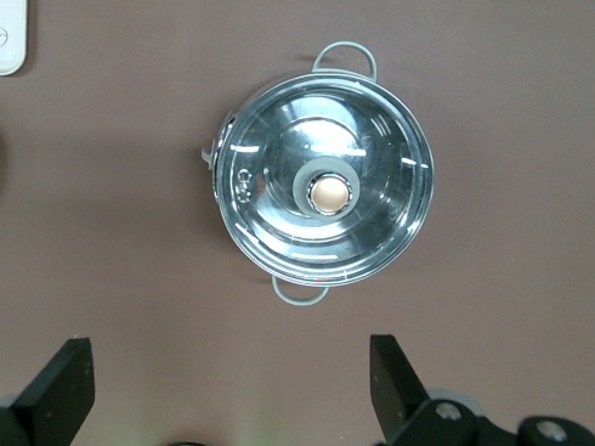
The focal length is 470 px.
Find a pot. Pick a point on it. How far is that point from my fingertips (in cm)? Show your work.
Where the fingertips would meet: at (231, 344), depth: about 16.4 cm
Pot: at (321, 164), depth: about 48.4 cm
Ahead = object depth - fingertip depth = 48.4 - 16.4 = 32.0 cm
Right of the fingertips: about 7.1 cm
Down from the fingertips: about -6.9 cm
Total distance = sqrt(ahead^2 + right^2 + down^2) = sqrt(32.0^2 + 7.1^2 + (-6.9)^2) = 33.5 cm
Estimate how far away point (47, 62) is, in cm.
63.0
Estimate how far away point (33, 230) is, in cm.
67.0
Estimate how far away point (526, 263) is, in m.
0.670
